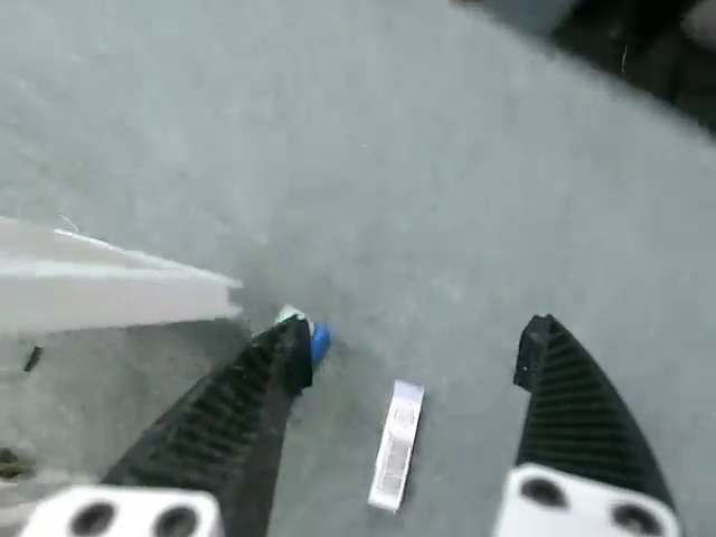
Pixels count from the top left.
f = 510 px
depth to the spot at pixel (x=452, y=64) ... 36.8 centimetres
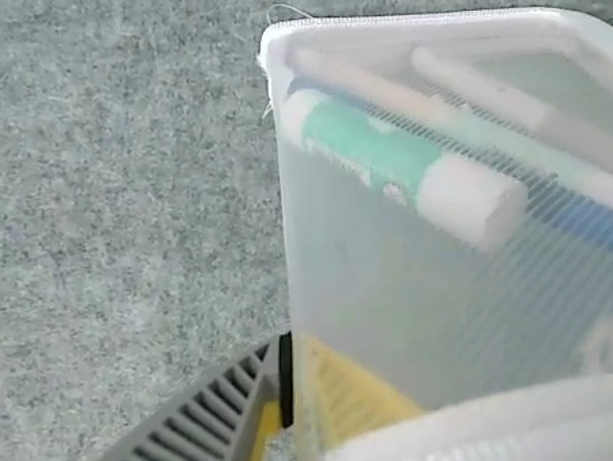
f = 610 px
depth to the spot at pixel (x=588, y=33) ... 21.8 centimetres
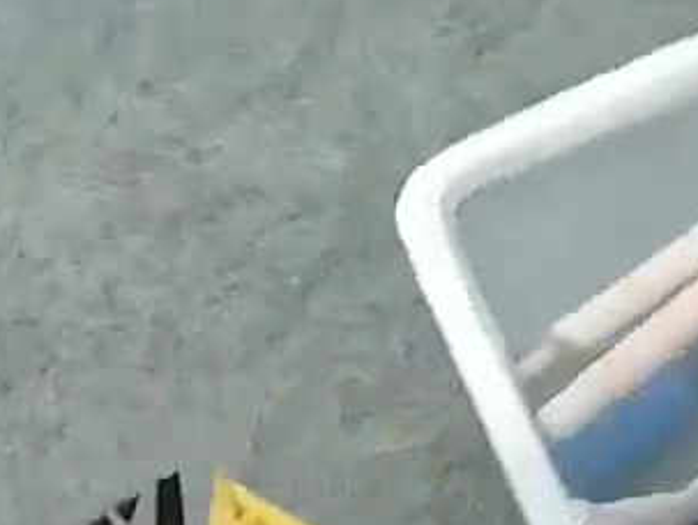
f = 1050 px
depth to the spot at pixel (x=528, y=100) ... 32.4 centimetres
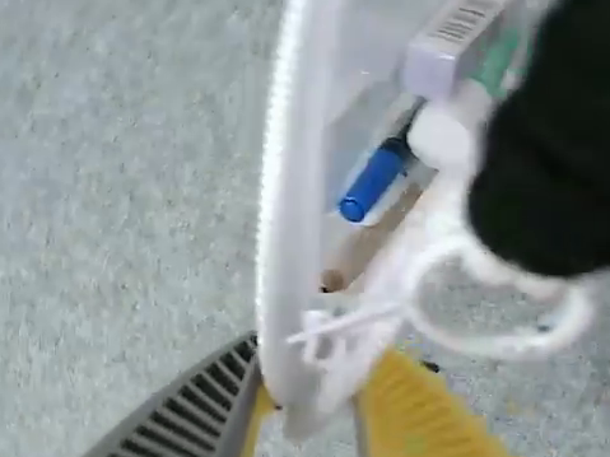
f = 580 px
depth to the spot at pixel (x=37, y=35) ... 39.1 centimetres
